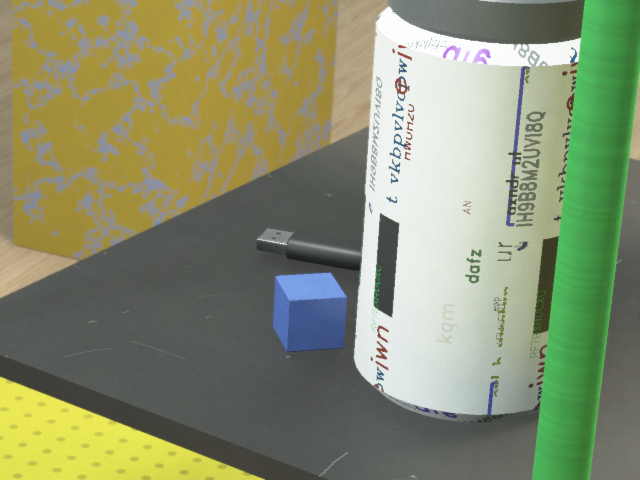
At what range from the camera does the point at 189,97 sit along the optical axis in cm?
302.2

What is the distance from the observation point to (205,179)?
3143 millimetres

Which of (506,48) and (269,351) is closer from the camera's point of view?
(506,48)

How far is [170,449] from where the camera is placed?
96.3cm

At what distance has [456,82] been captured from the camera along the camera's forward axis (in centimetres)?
56.3

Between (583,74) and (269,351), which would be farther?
(269,351)

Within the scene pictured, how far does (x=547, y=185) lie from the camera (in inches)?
22.73

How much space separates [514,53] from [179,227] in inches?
8.76

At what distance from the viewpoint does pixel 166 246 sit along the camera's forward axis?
2.390ft

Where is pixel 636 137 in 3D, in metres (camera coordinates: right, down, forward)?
(0.649, -0.210, 3.938)

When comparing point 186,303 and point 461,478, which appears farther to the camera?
point 186,303

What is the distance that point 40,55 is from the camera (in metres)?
3.097

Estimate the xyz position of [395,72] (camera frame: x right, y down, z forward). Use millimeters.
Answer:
(23, -50, 577)

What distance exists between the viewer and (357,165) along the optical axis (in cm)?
82.0

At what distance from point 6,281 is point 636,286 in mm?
2480

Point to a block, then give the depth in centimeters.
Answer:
(309, 312), 64.6 centimeters

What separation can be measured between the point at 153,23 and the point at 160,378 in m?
2.406

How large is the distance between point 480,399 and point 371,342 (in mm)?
40
